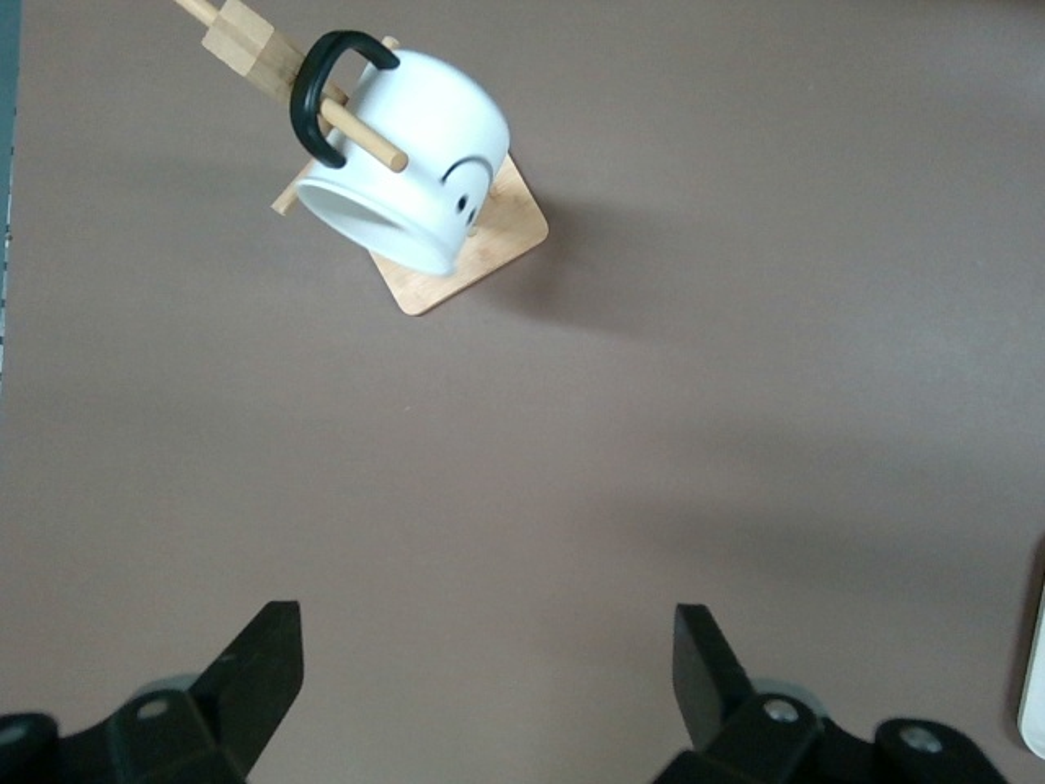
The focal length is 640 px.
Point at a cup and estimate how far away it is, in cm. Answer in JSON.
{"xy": [412, 216], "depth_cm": 30.9}
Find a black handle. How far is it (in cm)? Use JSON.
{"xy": [306, 97], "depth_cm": 27.7}
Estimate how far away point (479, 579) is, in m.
0.630
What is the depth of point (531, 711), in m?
0.635
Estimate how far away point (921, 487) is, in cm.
57.2
